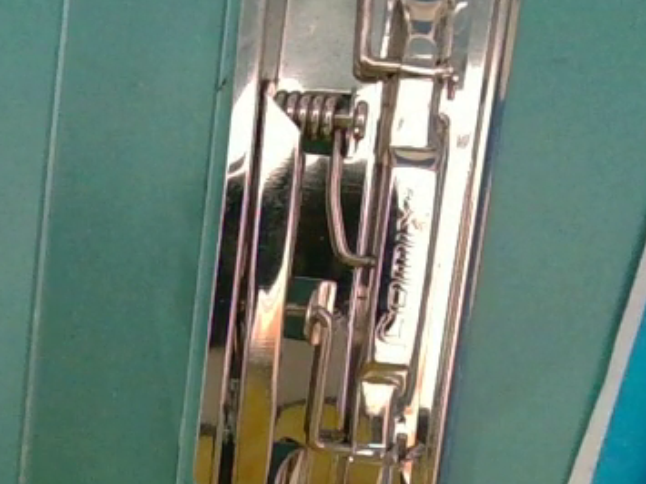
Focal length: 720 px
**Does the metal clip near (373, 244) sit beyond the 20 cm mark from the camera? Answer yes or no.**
No

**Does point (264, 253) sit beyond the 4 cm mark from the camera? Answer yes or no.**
Yes

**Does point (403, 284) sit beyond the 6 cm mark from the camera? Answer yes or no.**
Yes

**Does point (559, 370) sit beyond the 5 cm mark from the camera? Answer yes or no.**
Yes

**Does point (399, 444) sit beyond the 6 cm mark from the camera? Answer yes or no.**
Yes

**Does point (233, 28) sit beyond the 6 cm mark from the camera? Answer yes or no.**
Yes

